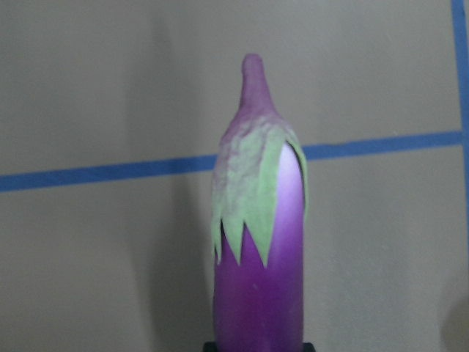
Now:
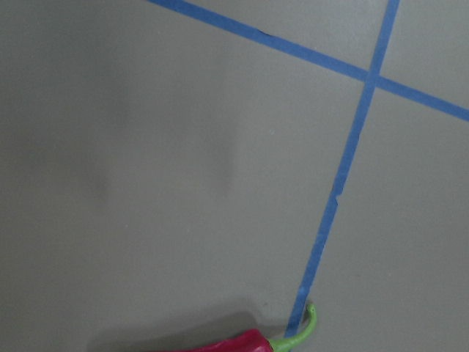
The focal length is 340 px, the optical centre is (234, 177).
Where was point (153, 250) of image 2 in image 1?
out of view
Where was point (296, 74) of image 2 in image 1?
out of view
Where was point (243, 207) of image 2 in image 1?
out of view
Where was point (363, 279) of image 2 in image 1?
out of view
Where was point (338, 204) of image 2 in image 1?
out of view
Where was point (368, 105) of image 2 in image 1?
out of view
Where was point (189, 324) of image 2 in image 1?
out of view
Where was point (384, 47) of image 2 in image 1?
out of view
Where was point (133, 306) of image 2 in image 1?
out of view
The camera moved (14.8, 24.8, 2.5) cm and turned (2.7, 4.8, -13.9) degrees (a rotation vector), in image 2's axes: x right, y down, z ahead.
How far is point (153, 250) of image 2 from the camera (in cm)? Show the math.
Same point in image 1: out of view, so can't triangulate
Estimated depth ≈ 26.2 cm
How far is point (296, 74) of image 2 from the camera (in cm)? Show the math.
Same point in image 1: out of view, so can't triangulate
Estimated depth ≈ 27.4 cm
